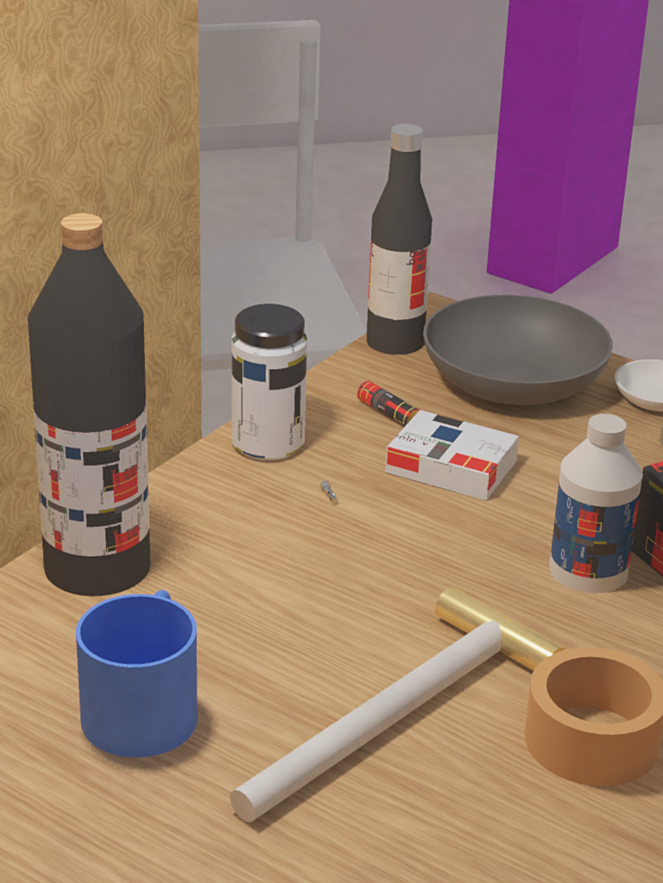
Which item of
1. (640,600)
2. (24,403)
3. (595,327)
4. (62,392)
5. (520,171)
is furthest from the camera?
(520,171)

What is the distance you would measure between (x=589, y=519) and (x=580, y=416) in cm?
29.7

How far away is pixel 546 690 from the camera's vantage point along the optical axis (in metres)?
1.28

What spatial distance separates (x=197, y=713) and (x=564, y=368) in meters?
0.64

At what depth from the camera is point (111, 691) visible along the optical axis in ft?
4.11

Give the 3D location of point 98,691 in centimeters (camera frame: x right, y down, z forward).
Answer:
(-16.4, 17.7, 125.8)

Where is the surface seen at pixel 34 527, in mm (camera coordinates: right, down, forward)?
(-341, 98, 2042)

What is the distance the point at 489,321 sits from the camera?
1822mm

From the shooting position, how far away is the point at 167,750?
4.219ft

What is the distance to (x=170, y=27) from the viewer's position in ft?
6.40

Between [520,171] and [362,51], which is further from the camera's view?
[362,51]

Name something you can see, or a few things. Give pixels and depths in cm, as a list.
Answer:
- bottle (596,510): 142.7 cm
- hammer (397,698): 130.8 cm

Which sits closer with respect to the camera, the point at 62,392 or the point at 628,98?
the point at 62,392

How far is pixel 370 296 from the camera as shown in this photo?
179.8cm

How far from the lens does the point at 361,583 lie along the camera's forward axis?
1471 mm

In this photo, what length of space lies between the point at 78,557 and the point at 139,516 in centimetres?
5.8

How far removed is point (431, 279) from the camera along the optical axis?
4.07 meters

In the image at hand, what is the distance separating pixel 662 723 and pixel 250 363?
509 mm
